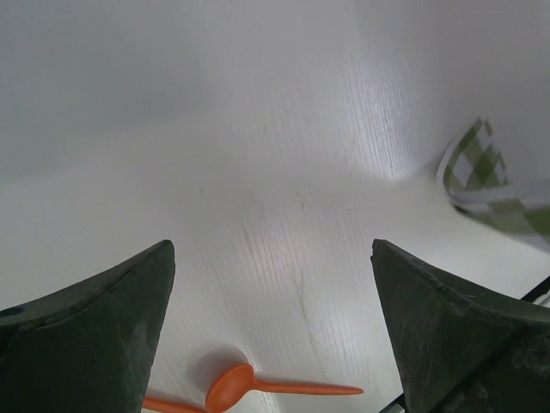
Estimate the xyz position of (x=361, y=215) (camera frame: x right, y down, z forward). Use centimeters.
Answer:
(7.0, 0.7, 28.0)

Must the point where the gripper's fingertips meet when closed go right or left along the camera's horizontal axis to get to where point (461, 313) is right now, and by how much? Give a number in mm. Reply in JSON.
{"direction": "right", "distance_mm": 45}

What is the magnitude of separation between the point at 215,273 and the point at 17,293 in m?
0.113

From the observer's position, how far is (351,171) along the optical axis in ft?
0.871

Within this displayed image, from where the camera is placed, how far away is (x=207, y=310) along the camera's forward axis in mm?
238

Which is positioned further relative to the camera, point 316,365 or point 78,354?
point 316,365

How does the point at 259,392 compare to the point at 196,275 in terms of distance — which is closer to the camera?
the point at 196,275

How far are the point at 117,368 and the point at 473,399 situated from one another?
94 millimetres

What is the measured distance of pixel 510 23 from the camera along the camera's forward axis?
1.010 feet

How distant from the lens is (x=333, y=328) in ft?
0.969

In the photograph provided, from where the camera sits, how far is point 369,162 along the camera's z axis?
272 mm

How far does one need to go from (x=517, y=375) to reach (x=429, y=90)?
0.269 meters

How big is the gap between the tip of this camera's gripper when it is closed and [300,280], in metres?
0.126

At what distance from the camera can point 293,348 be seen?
0.281 m

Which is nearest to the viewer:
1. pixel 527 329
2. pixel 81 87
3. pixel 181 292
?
pixel 527 329

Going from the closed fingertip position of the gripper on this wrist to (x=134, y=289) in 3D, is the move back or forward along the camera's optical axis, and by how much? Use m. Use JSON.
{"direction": "back", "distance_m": 0.043}

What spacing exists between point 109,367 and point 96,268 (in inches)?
4.95

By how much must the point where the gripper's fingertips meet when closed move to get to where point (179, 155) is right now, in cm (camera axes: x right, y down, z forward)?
(-5.8, -5.0, 5.7)

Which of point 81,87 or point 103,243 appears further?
point 103,243

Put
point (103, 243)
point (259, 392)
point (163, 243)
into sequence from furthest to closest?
point (259, 392) > point (103, 243) > point (163, 243)

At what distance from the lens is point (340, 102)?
248 mm

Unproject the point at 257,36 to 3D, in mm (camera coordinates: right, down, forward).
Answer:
(-13, -108, 211)

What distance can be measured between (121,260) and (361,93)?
0.205 meters

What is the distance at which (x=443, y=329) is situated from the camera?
0.087 m

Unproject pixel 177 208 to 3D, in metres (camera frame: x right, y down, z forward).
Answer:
(-0.064, 0.001, 0.213)

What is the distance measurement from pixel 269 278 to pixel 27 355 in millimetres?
199

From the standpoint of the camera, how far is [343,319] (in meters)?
0.298
